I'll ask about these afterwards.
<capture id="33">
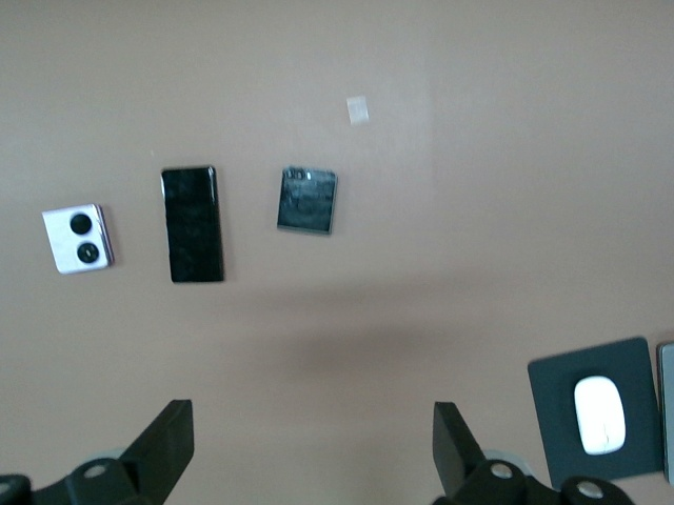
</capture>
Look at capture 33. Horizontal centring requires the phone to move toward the right.
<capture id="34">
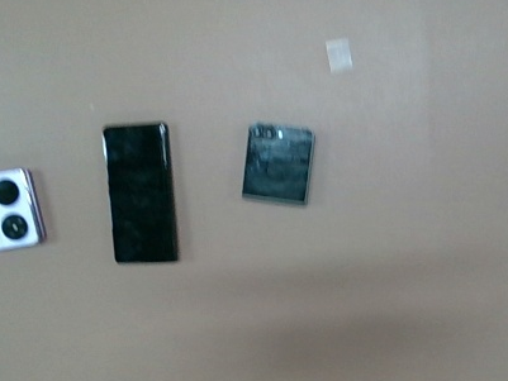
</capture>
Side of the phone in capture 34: left.
